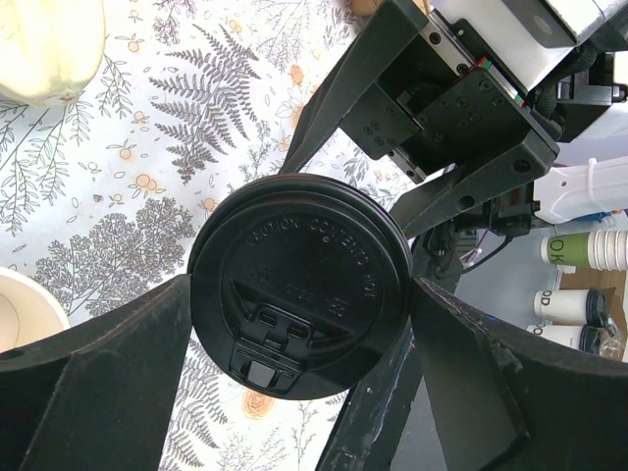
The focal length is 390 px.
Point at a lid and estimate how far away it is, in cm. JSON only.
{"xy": [299, 267], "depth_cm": 13.7}
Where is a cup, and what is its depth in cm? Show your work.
Position in the image: (563, 306)
Endpoints: (571, 289), (571, 325)
Apparent span = 325 - 289 = 36 px
Actual span ~ 7.6 cm
Depth = focal length * actual span / apparent span = 390 * 7.6 / 36 = 82.3 cm
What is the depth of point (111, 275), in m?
0.290
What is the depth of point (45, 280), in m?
0.262
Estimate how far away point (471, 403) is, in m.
0.093
